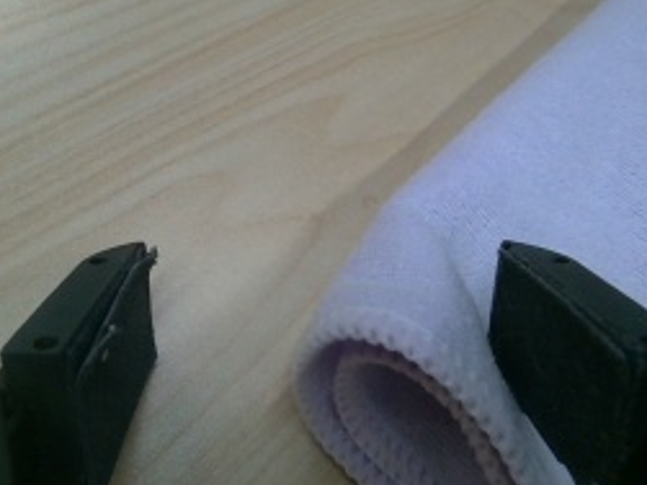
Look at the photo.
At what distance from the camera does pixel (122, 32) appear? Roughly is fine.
139mm
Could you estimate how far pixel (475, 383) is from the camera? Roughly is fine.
82mm
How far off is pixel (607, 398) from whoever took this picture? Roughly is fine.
73mm
